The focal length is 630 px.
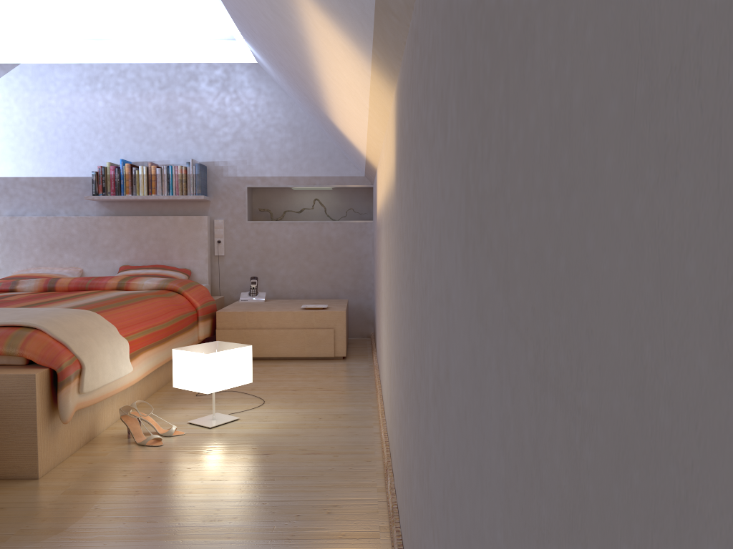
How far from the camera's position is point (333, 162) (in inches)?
200

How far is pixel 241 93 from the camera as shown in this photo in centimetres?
505

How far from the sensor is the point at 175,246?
16.4 feet

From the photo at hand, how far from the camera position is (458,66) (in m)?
0.66

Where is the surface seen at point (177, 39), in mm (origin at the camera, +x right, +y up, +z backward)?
(-1491, 1852, -4999)

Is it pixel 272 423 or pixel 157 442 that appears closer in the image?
pixel 157 442

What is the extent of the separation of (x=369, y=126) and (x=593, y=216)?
262 cm

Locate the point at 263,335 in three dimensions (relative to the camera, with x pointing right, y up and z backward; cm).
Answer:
(-68, -41, -420)

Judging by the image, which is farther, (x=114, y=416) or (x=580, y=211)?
(x=114, y=416)

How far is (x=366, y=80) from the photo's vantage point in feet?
6.85

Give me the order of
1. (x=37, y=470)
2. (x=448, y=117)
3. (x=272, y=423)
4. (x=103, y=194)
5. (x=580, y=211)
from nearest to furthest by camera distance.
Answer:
(x=580, y=211), (x=448, y=117), (x=37, y=470), (x=272, y=423), (x=103, y=194)

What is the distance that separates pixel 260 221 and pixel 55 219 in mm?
1600

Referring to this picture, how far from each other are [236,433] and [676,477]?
258 centimetres

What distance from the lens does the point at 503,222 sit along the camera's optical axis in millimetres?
452

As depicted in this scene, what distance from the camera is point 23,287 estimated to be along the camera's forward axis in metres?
3.98

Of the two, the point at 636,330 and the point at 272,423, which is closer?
the point at 636,330

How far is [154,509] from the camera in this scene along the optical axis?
6.20 feet

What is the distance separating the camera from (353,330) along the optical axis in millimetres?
5163

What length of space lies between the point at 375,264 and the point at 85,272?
7.72 feet

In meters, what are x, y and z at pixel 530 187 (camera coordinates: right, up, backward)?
(0.10, 0.05, -0.38)

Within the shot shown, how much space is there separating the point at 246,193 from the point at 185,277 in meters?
0.83

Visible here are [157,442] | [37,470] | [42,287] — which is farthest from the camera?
[42,287]

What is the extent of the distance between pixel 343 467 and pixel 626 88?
2136 millimetres
